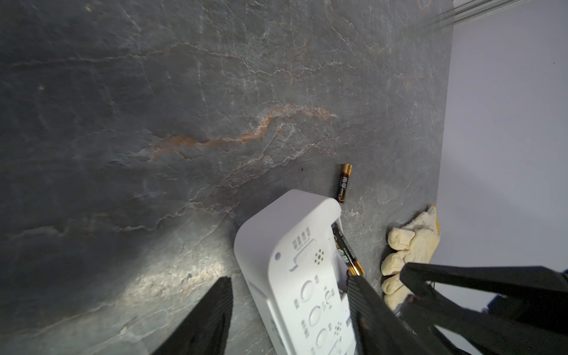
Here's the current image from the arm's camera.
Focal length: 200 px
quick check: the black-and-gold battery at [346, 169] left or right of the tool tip right
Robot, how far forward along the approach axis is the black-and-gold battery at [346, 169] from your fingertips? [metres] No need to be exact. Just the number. 0.14
